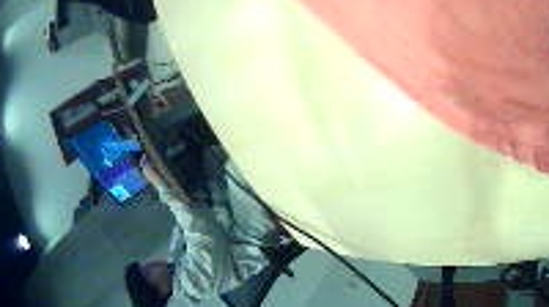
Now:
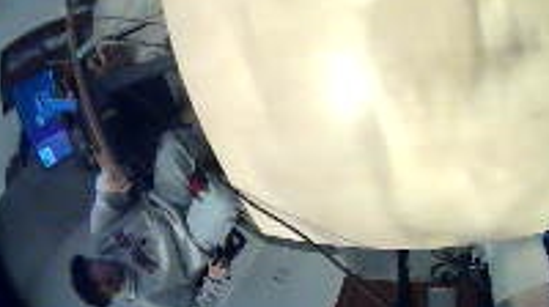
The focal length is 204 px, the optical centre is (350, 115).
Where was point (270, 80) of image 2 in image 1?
[250, 89]
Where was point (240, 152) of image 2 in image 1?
[255, 165]
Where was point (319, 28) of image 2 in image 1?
[267, 20]
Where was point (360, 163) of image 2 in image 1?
[358, 167]
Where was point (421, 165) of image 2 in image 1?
[433, 164]
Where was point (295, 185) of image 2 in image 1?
[307, 195]
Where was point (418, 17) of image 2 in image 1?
out of view
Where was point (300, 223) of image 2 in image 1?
[327, 235]
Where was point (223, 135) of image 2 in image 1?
[239, 151]
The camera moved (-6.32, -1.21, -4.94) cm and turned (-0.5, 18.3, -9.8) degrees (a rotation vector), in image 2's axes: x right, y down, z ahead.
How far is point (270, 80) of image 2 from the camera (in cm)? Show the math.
Match in image 1: (250, 89)
Lens distortion: too large to triangulate
Depth by eye ≈ 19.6 cm
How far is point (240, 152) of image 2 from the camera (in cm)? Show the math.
Match in image 1: (255, 165)
Lens distortion: too large to triangulate
Depth by eye ≈ 25.2 cm
